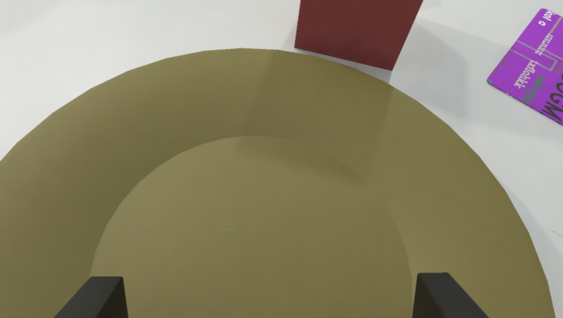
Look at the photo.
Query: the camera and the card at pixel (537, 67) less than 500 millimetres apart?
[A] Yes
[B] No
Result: A
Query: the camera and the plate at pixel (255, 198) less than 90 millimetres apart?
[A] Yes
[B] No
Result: B
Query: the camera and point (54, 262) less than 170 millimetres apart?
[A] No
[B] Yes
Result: B
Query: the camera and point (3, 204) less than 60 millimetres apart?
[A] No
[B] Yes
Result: A
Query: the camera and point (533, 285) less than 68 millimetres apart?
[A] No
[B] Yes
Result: A
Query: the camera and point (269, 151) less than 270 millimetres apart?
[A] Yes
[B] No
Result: A
